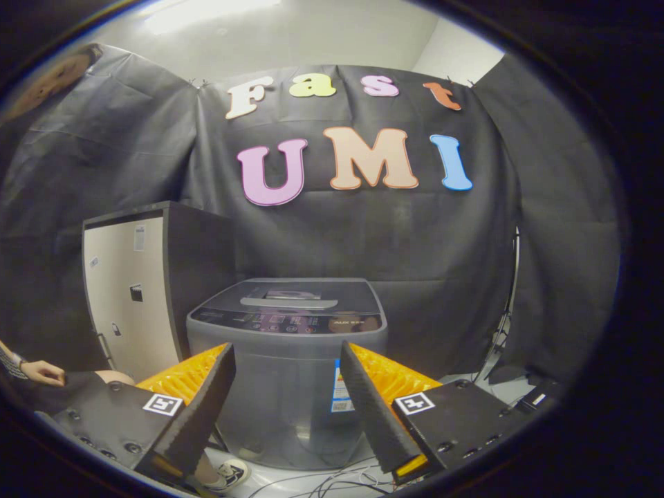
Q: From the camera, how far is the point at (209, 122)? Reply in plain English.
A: Depth: 81.5 cm.
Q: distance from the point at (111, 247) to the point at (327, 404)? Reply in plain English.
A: Somewhere around 60.5 cm.
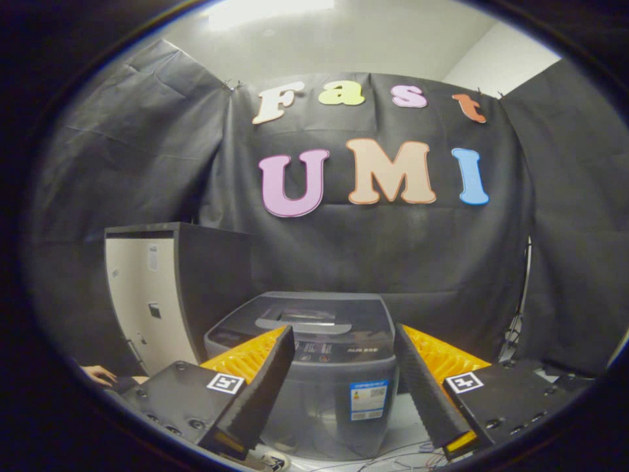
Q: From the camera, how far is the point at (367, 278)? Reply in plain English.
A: Depth: 73.2 cm.
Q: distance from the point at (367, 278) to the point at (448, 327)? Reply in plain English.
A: Somewhere around 42.3 cm.
